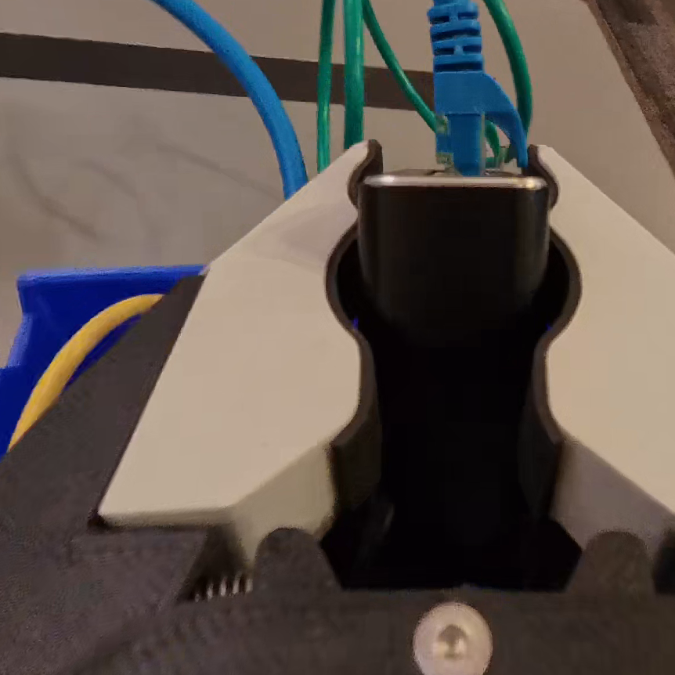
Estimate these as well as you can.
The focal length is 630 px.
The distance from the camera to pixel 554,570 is 0.103 metres.
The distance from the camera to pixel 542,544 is 0.101 metres.
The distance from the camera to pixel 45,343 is 0.236 metres.
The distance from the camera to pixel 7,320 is 0.334 metres.
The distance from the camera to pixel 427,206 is 0.084 metres.
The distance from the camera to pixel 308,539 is 0.066 metres.
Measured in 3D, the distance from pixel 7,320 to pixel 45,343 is 0.114 metres.
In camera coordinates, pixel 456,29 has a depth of 0.091 metres.
